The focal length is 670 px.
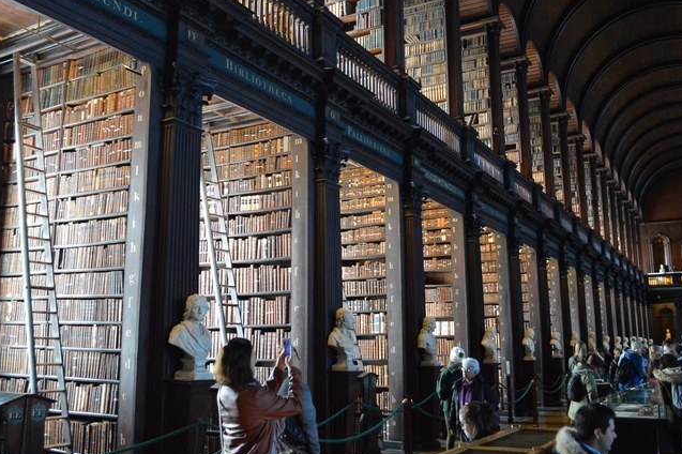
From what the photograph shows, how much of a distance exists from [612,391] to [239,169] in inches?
231

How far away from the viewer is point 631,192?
106ft

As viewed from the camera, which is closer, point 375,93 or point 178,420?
point 178,420

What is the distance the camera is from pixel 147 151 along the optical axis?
16.1ft

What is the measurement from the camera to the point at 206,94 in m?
5.38

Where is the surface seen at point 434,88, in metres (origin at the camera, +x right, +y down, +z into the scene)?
(1.54, -2.30, 11.07)

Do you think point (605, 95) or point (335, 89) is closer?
point (335, 89)

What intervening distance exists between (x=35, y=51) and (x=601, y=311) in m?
19.5

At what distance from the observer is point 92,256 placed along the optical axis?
601 cm

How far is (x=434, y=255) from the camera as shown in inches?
425

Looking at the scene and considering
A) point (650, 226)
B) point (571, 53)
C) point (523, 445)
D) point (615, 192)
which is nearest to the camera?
point (523, 445)

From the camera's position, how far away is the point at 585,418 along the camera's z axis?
3053 mm

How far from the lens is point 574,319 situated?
56.8 ft

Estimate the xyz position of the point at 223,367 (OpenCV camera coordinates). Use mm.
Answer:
(-505, 603, 2871)

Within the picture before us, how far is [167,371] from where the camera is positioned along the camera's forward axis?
474cm

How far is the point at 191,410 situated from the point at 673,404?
431 centimetres

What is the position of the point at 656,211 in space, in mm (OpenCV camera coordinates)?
(16359, -813, 35016)

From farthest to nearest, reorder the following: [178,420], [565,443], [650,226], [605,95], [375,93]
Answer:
[650,226] → [605,95] → [375,93] → [178,420] → [565,443]

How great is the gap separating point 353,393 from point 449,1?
6696 millimetres

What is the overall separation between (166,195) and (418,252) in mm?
4380

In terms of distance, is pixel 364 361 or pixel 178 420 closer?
pixel 178 420

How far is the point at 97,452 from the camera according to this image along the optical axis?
5501 mm

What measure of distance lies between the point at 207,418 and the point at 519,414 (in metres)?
8.13
